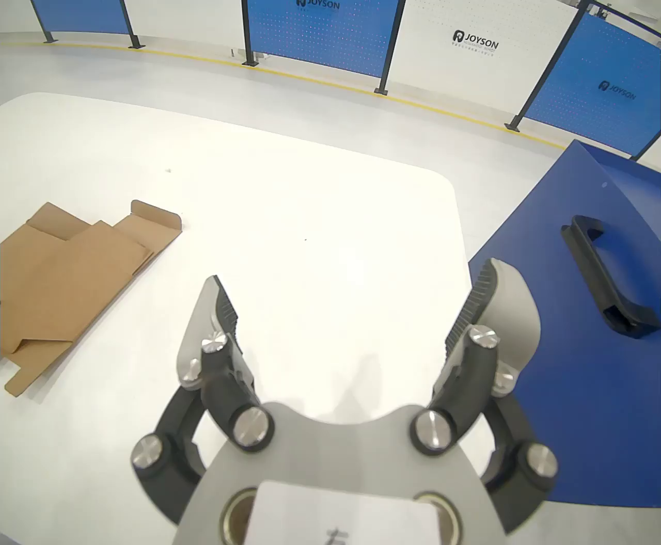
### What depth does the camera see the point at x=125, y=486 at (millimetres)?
164 millimetres

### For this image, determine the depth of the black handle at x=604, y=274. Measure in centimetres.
23.3 centimetres

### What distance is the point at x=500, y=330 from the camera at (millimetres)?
85 millimetres

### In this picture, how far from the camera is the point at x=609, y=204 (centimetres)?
26.1 centimetres

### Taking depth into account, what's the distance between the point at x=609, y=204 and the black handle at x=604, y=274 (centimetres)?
9.0 centimetres

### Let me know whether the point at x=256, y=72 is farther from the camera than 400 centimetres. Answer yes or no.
no

